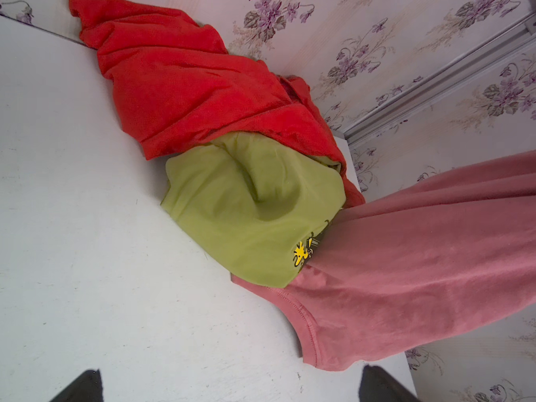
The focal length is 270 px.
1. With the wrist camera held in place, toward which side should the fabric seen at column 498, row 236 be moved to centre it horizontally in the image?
left
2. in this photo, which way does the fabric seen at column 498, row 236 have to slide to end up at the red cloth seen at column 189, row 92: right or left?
left
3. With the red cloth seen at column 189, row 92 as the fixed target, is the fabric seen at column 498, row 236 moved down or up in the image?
up
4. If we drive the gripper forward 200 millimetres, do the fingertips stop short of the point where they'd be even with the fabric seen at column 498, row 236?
no
